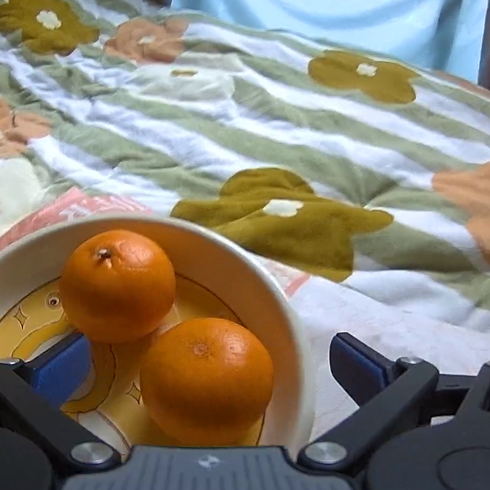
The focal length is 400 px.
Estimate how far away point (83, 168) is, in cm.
65.2
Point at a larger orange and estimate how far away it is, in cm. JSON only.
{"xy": [206, 376], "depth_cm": 15.3}
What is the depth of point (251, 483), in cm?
5.1
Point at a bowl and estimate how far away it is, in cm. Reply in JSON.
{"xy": [8, 311], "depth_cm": 21.9}
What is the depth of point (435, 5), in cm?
97.4
